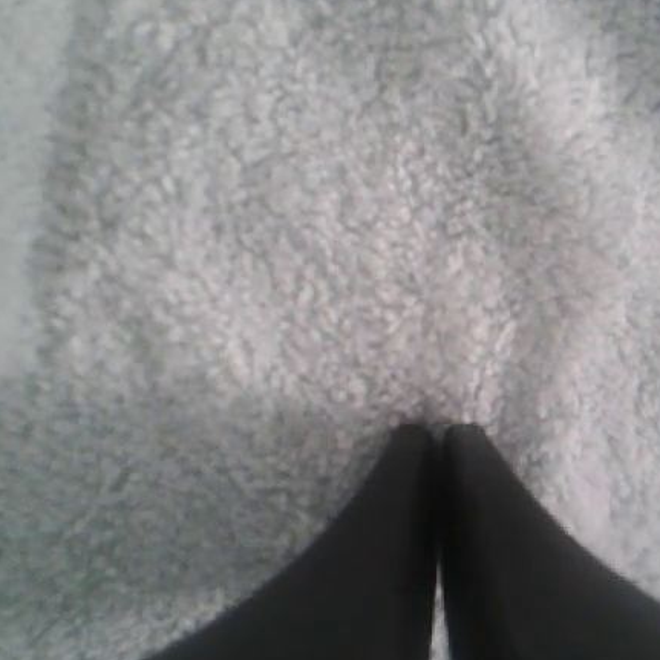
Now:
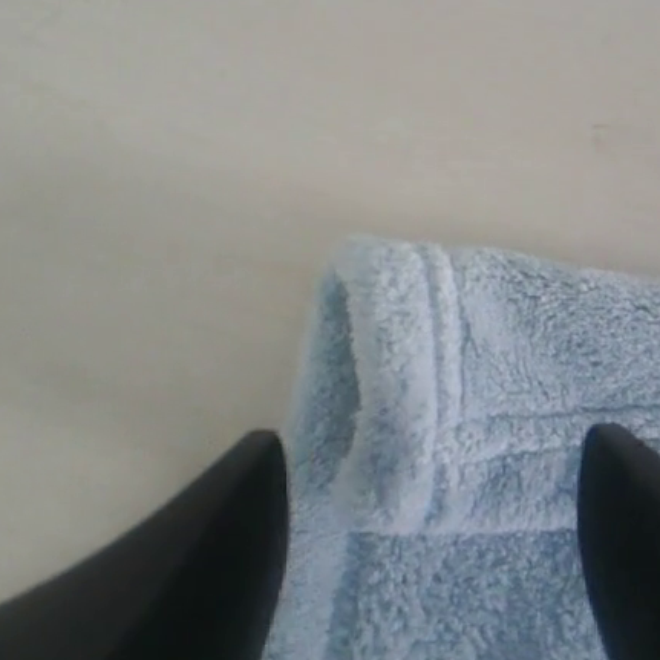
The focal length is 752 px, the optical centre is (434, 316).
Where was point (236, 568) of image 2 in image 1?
on the gripper
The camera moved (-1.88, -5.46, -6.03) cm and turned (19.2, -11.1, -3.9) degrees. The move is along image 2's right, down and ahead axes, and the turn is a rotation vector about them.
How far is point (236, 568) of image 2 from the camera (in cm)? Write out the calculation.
Match in image 1: it moves with the camera, so can't triangulate
Depth by eye: about 9.2 cm
